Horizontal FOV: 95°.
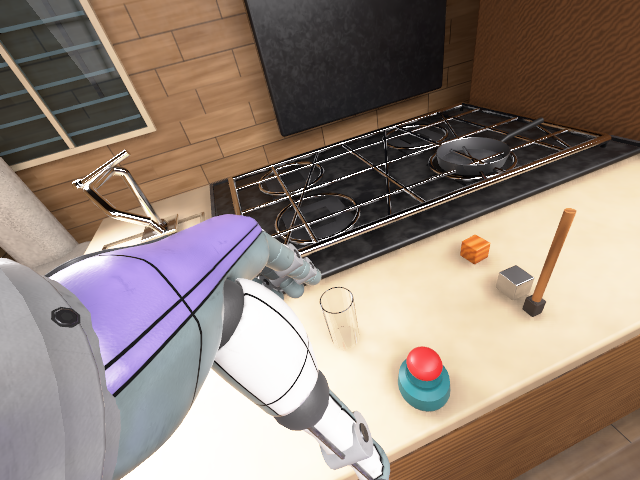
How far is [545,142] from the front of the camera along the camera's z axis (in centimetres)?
111.9

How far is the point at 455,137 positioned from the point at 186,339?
55.10 inches

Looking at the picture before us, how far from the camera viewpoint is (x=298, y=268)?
7.23 inches

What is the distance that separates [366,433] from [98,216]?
2.131m

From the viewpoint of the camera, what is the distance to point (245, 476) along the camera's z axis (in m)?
0.489

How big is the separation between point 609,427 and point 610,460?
0.412 feet

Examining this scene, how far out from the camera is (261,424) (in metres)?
0.548

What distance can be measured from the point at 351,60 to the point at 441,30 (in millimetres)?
549

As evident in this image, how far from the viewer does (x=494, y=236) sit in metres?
0.814

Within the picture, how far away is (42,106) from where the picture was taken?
1.355 m

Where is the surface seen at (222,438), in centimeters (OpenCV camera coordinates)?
(-18.1, 36.8, 54.2)

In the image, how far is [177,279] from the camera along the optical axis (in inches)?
2.74

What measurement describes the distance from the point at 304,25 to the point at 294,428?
66.69 inches

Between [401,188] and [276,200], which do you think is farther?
[276,200]

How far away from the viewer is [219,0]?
141.5 centimetres

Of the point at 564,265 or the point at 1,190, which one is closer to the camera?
the point at 564,265

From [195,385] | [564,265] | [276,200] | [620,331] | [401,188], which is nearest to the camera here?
[195,385]

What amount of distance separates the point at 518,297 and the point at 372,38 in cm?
147.7

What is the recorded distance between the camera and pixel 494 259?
2.458 ft

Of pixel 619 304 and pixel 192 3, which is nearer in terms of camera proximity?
pixel 619 304

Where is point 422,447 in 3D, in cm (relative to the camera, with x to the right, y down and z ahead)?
(18.0, 36.5, 51.3)

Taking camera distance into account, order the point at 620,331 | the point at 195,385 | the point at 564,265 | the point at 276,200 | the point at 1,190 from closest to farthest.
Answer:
the point at 195,385 → the point at 620,331 → the point at 564,265 → the point at 276,200 → the point at 1,190

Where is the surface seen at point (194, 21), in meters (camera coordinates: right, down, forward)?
(-0.613, -1.067, 1.426)
